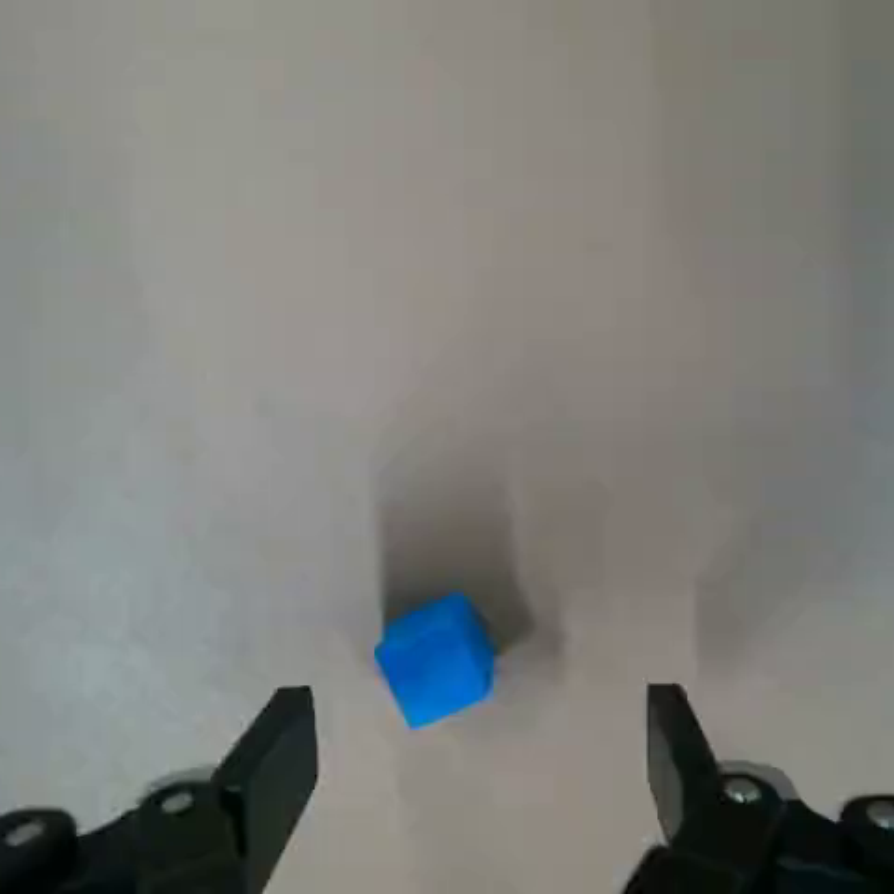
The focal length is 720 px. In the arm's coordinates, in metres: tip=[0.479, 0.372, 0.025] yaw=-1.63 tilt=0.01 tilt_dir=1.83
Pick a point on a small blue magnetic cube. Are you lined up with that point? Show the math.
Small blue magnetic cube: pixel (434, 660)
Spot straight below the gripper: (486, 698)
Gap right in the image ≈ -0.011 m
Gap up in the image ≈ 0.008 m
Image right, in the arm's axes = (cos(yaw), sin(yaw)) = (cos(-1.63), sin(-1.63)) = (-0.059, -0.998)
Image up, in the arm's axes = (-sin(yaw), cos(yaw)) = (0.998, -0.059)
Move = gap right × image right + gap up × image up = -0.011 × (-0.059, -0.998) + 0.008 × (0.998, -0.059) = (0.009, 0.011) m
Goal = tip + move = (0.479, 0.372) + (0.009, 0.011) = (0.488, 0.383) m
Length of the move = √(0.009² + 0.011²) = 0.014 m
Lined up (within 0.02 m)? 0.014 < 0.02, so yes
